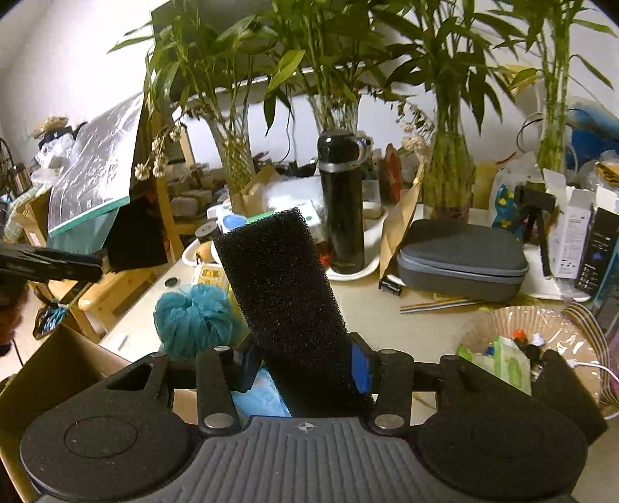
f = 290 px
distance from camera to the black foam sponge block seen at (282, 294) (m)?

Somewhere near 0.112 metres.

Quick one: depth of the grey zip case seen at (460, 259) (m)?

About 0.368 metres.

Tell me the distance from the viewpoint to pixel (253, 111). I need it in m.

The camera is 1.081 metres from pixel (253, 111).

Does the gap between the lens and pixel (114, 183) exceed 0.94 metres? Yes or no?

No

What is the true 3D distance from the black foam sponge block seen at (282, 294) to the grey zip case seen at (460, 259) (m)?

Roughly 0.343 metres.

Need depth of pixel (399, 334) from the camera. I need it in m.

Roughly 0.386 metres from the viewpoint.

